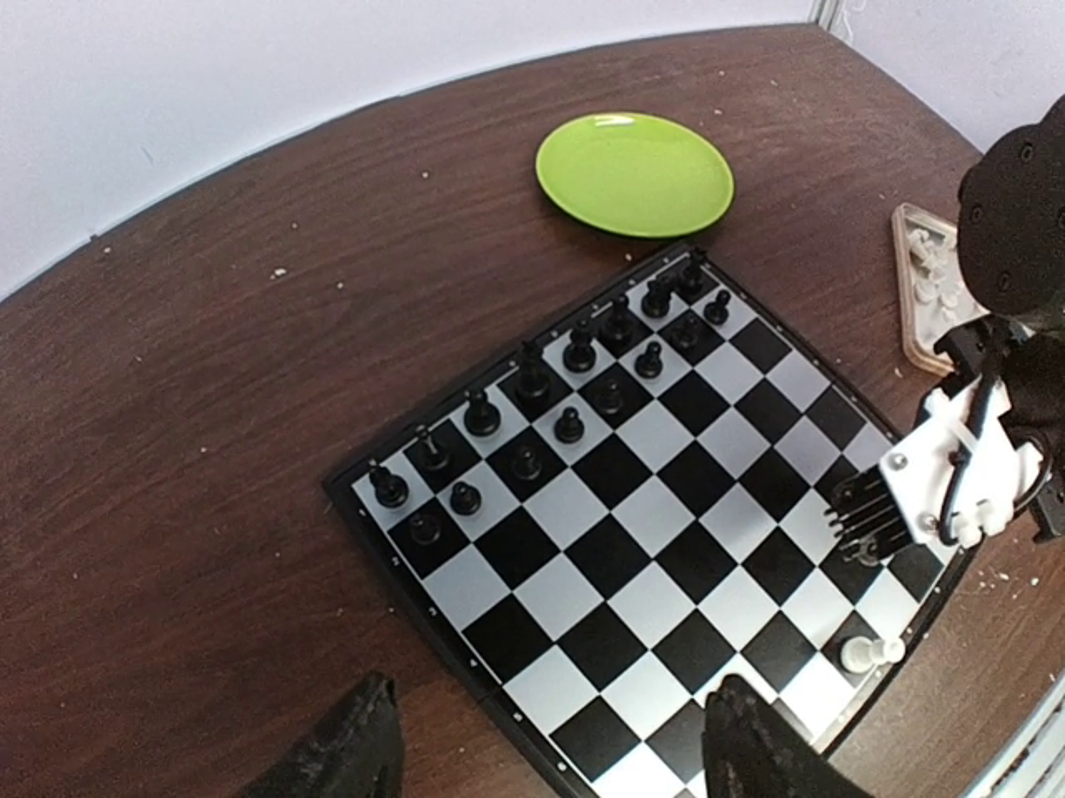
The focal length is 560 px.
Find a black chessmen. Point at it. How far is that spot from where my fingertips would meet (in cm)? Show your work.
Where the fingertips would meet: pixel (553, 705), depth ~ 9.3 cm
Black chessmen: pixel (390, 486), depth ~ 27.7 cm
Ahead = object depth - fingertip depth = 27.7 - 9.3 = 18.4 cm
Right of the fingertips ~ -8.1 cm
Down from the fingertips ~ -1.7 cm
Straight-line distance = sqrt(ahead**2 + right**2 + down**2) = sqrt(18.4**2 + (-8.1)**2 + (-1.7)**2) = 20.2 cm
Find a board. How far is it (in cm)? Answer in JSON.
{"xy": [668, 561], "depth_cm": 26.6}
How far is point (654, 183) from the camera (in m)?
0.400
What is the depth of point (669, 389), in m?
0.308
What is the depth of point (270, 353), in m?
0.338
